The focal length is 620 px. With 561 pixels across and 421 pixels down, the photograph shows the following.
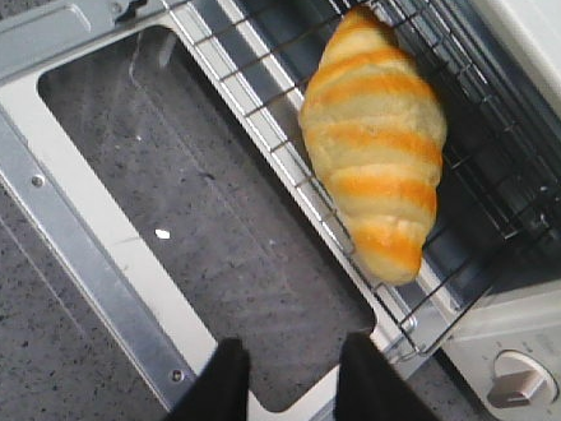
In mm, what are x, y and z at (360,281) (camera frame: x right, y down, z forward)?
(46, 41, 357)

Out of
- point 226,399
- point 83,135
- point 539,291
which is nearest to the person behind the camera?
point 226,399

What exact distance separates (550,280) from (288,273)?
0.495 feet

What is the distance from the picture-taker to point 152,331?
308mm

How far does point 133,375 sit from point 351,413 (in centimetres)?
24.4

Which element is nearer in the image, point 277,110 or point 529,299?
point 529,299

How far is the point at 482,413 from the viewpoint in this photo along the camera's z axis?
1.377 feet

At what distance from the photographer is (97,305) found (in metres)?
0.303

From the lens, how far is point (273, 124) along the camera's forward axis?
0.376 m

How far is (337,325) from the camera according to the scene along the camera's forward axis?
0.392 meters

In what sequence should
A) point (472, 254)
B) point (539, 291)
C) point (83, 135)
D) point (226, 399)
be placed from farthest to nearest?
point (472, 254)
point (83, 135)
point (539, 291)
point (226, 399)

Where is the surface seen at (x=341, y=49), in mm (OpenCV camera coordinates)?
(33, -86, 335)

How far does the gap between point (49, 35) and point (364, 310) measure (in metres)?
0.246

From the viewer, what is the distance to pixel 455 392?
416 mm

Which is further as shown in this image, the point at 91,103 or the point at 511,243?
the point at 511,243

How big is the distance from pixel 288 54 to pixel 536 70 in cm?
17.9

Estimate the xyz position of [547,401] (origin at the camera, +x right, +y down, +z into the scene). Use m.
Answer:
(0.147, 0.105, 0.339)

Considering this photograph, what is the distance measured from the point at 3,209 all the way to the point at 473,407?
318mm

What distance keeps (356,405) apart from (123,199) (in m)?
0.278

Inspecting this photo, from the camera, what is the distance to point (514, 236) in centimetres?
43.3

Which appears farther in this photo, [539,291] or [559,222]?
[559,222]

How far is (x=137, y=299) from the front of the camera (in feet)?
1.021

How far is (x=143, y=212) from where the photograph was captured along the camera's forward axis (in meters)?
0.365
